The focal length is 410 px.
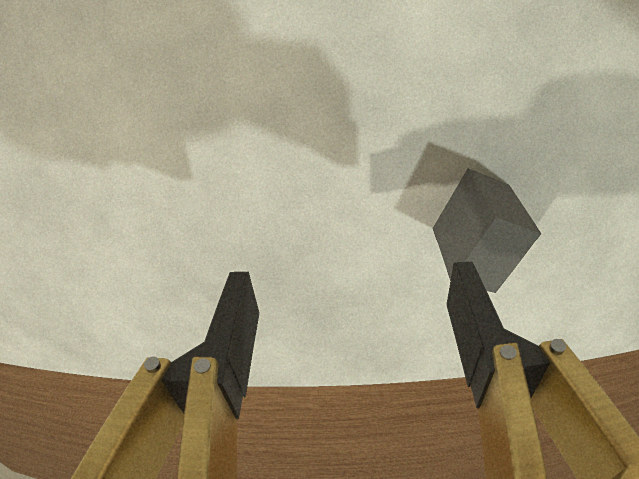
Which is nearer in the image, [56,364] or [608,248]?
[608,248]

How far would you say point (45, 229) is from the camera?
204 millimetres

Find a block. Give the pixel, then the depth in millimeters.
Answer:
[485,229], 153 millimeters

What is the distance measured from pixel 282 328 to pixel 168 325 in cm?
7.5

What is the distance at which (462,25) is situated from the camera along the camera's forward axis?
0.139m

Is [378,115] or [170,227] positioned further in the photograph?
[170,227]

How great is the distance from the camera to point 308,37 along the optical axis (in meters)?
0.145

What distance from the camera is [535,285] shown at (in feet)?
0.746

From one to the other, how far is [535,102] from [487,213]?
58mm

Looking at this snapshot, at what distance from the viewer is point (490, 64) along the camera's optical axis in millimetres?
148

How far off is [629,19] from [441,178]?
0.394 feet

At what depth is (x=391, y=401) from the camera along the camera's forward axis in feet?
6.700

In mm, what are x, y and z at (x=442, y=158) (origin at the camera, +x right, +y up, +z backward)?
(55, 37, -177)

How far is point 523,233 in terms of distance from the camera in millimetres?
152

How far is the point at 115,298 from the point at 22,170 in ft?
0.324

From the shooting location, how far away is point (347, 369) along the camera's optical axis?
0.912 feet

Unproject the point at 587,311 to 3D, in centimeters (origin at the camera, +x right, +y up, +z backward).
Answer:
(19.0, -5.2, -24.5)
